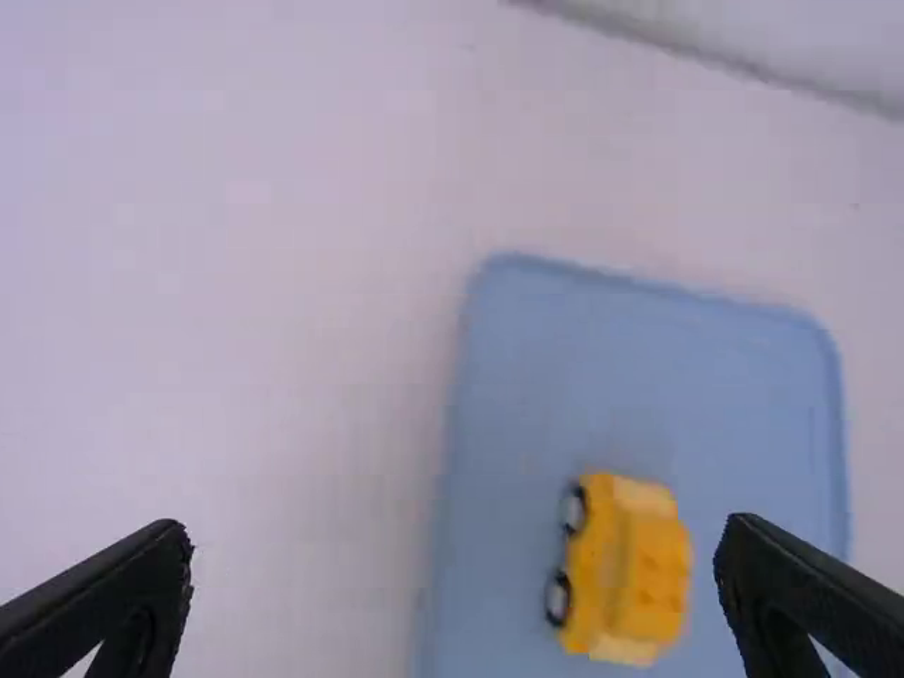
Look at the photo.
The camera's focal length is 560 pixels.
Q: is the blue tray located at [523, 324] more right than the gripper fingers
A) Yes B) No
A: A
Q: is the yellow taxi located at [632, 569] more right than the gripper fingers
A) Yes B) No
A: A
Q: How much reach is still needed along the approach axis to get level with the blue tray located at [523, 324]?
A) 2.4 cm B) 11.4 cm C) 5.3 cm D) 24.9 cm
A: D
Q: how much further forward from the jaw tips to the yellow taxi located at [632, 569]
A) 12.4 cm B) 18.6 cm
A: A
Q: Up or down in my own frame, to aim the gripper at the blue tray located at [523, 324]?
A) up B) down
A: B
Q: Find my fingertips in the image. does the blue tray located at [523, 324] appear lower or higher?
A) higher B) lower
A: A
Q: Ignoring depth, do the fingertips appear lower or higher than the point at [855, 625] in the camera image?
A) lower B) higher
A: B
